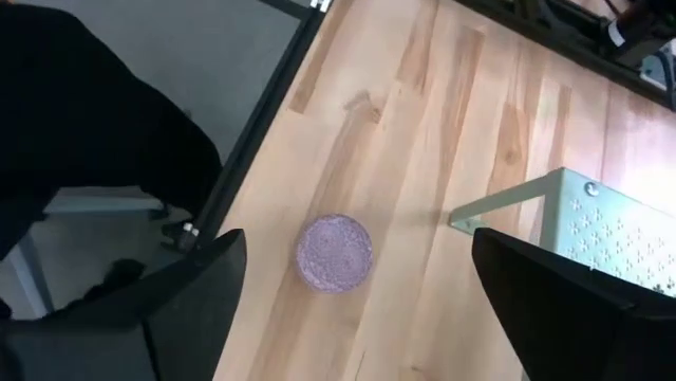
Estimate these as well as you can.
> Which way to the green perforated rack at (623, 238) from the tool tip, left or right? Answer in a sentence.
To grasp the green perforated rack at (623, 238), the jaws have to slide right.
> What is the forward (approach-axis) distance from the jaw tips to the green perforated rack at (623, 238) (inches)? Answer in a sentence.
In the pointing direction, the distance still to close between the jaws and the green perforated rack at (623, 238) is 3.7 inches.
